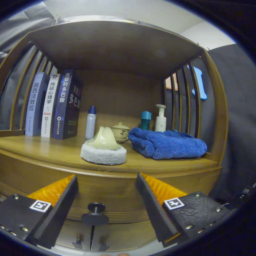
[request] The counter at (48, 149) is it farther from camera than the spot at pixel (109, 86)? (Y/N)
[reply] N
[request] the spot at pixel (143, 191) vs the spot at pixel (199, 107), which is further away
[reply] The spot at pixel (199, 107)
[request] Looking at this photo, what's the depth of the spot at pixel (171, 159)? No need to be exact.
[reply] 232 mm
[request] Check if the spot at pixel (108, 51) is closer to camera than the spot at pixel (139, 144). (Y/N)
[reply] N
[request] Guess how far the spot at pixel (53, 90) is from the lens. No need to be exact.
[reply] 307 mm
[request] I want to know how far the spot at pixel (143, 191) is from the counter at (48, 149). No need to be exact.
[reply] 182 mm
